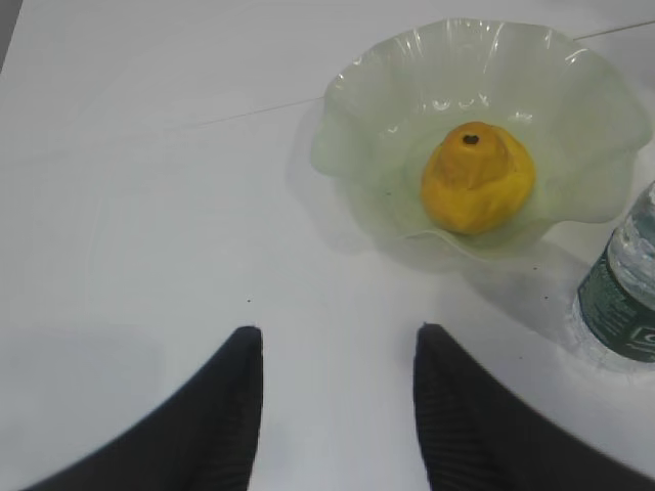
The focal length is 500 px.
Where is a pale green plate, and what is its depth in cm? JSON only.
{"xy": [524, 79], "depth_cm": 39.6}
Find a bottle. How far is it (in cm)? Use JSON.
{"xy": [615, 299], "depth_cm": 24.7}
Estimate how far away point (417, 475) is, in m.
0.28
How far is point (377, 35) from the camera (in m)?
0.50
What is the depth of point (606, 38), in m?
0.45
